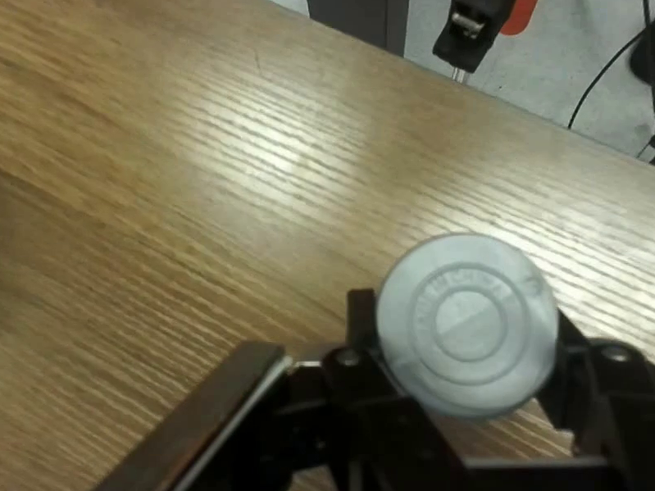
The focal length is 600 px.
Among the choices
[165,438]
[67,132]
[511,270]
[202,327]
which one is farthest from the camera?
[67,132]

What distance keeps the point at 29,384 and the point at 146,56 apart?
0.140 m

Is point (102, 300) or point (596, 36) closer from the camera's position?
point (102, 300)

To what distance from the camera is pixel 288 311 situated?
0.228 meters

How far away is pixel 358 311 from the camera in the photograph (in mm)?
152

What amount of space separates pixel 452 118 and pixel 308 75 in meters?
0.061

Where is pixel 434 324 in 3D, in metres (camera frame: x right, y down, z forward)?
(0.025, 0.018, 0.139)

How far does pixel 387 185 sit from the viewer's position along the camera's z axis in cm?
23.5

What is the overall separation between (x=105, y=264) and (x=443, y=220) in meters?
0.133

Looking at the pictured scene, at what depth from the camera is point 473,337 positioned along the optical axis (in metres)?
0.137

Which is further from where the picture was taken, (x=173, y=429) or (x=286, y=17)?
(x=286, y=17)

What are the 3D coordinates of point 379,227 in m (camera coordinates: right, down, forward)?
(0.020, -0.007, 0.231)

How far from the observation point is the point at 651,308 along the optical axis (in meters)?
0.214

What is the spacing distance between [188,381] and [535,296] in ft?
0.458

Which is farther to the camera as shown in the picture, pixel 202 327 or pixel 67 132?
pixel 67 132

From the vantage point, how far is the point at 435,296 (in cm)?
14.0

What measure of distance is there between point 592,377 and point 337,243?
0.415 ft

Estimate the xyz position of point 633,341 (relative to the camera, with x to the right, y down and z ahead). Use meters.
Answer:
(0.110, 0.035, 0.212)

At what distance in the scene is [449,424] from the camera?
8.40 inches

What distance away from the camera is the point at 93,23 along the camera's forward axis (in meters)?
0.263

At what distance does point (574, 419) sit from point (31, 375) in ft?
0.644

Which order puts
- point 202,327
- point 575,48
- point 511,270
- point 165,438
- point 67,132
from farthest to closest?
point 575,48
point 67,132
point 202,327
point 511,270
point 165,438

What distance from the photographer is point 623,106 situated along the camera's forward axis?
0.981 meters
